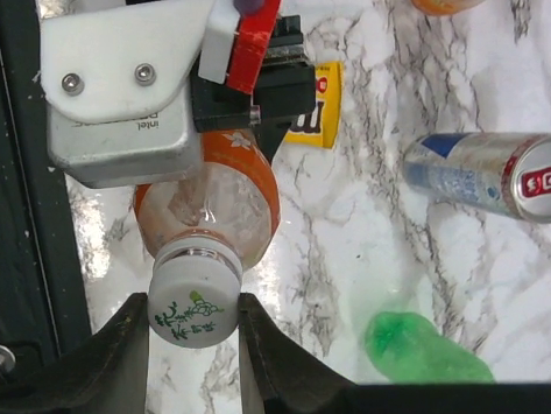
Which side edge of the frame is the green bottle @ column 405, row 348 farthest from: right or left?
=> Left.
Does the white cap @ column 196, row 280 fall short of being as close to the camera as the green bottle @ column 405, row 348?
=> No.
For a grab at the centre of this view, which way would the grab be too far relative to the green bottle @ column 405, row 348, left or right?
=> Left.
Would the yellow candy packet @ column 316, row 128 need a longer hook than the white cap @ column 196, row 280 to pull it in to the camera?
=> Yes.
